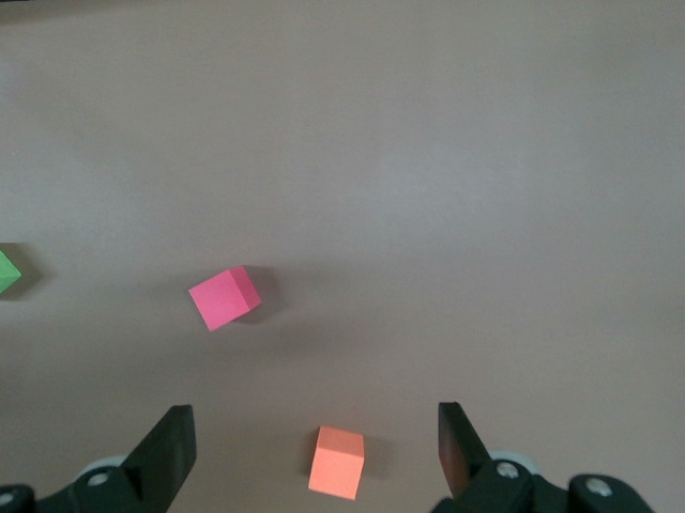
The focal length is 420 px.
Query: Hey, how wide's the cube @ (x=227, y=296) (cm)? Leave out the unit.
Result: 7.4
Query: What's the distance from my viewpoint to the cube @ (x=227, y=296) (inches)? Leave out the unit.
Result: 20.1
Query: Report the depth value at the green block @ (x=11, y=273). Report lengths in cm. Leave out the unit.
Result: 56.5
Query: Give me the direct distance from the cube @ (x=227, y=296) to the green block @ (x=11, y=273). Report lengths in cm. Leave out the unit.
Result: 32.1
